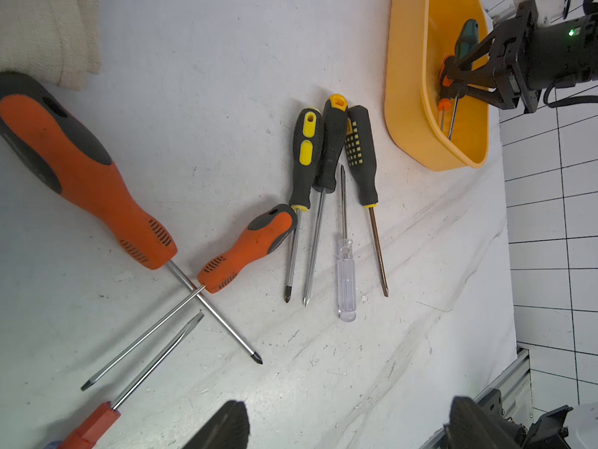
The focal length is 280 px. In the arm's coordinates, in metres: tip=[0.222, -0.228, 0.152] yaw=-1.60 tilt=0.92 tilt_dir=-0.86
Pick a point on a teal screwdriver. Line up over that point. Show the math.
Teal screwdriver: pixel (467, 34)
Where the gripper would land: (338, 408)
Error right in the picture: about 0.251 m
Error up in the picture: about 0.308 m
Picture right, in the arm's axes = (cos(yaw), sin(yaw)) = (cos(-1.60), sin(-1.60)) = (-0.029, -1.000)
Picture up, in the arm's axes = (-sin(yaw), cos(yaw)) = (1.000, -0.029)
Move = error right * picture right + error up * picture up = 0.251 * (-0.029, -1.000) + 0.308 * (1.000, -0.029) = (0.301, -0.260) m
New position = tip + move = (0.222, -0.228) + (0.301, -0.260) = (0.523, -0.488) m
Distance to move = sqrt(0.301^2 + (-0.260)^2) = 0.398 m
Lined up before moving (within 0.02 m)? 0.398 >= 0.02, so no
